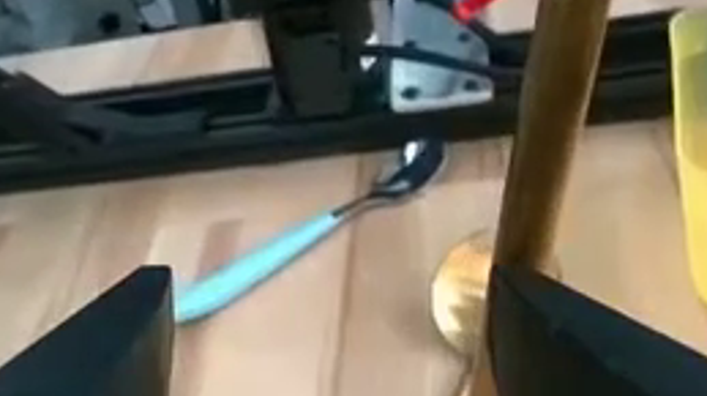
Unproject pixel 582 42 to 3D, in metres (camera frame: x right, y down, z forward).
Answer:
(0.025, -0.017, 0.098)

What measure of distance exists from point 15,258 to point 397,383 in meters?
0.217

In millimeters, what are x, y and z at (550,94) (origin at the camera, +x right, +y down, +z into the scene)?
(22, -12, 101)

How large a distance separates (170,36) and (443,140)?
26.5 centimetres

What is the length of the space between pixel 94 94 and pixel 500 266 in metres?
0.463

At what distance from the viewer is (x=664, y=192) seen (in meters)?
0.395

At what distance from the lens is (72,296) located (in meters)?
0.405

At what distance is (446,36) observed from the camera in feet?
1.564

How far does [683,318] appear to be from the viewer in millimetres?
336

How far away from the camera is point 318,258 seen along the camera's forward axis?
0.398 metres

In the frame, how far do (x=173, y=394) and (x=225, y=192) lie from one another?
13.4 cm

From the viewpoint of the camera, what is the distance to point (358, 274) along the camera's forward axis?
1.262 feet

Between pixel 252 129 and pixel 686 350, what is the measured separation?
39.0 cm

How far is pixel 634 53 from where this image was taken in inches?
18.34

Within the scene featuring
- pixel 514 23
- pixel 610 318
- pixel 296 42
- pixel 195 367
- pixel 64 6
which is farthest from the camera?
pixel 64 6

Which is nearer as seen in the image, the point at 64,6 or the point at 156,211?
the point at 156,211

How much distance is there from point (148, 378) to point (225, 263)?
321mm

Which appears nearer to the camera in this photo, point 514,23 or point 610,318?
point 610,318

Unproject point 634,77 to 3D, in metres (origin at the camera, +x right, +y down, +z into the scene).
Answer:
(0.135, -0.059, 0.445)

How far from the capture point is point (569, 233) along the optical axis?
383 millimetres

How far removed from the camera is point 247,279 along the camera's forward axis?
385 millimetres

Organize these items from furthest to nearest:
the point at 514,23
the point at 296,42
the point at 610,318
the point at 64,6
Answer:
the point at 64,6 > the point at 514,23 > the point at 296,42 > the point at 610,318
